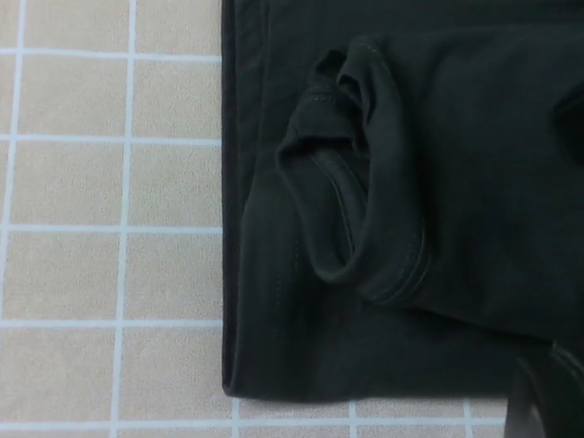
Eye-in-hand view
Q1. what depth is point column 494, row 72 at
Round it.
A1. Around 31 centimetres

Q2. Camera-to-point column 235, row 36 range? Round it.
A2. Around 33 centimetres

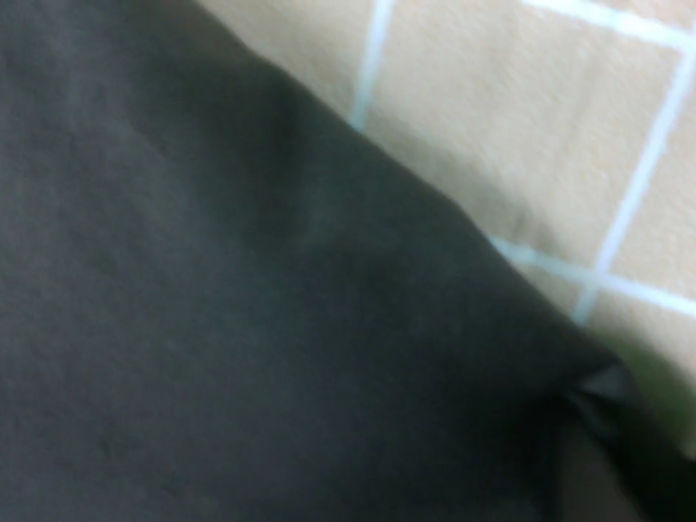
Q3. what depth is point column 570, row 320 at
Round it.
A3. Around 12 centimetres

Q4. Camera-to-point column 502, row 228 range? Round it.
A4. Around 11 centimetres

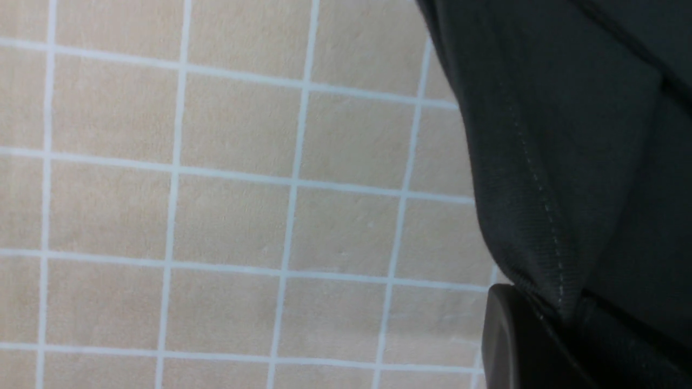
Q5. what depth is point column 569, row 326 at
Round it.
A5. Around 9 centimetres

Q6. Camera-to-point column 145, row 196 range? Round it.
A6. Around 20 centimetres

